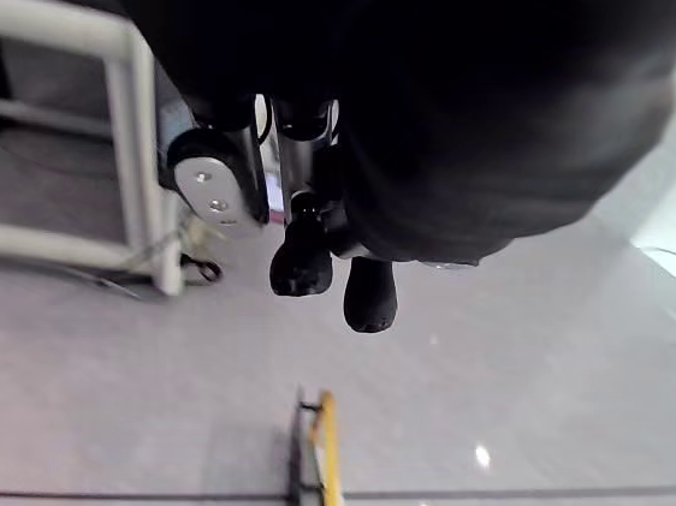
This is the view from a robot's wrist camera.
Camera-to-spot at [355, 319] range (cm)? Round it.
Roughly 14 cm
Which is closer: the spot at [561, 202], the spot at [167, 106]?
The spot at [561, 202]
Range to the spot at [492, 198] (cm)? Round it.
Roughly 6 cm
Is the spot at [559, 219] less than 9 cm from the camera?
Yes
Verify: the spot at [181, 155] has smaller depth from the camera than the spot at [486, 219].
No
